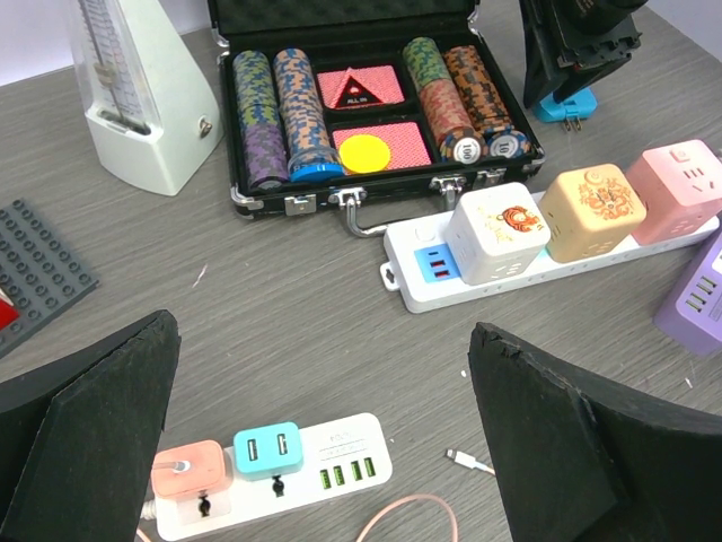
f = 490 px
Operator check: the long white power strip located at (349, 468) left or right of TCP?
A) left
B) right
B)
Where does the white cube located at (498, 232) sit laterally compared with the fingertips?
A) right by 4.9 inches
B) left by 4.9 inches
A)
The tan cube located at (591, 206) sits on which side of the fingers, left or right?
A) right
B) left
A)
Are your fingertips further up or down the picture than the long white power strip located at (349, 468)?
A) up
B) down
A)
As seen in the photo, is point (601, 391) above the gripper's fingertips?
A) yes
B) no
B)
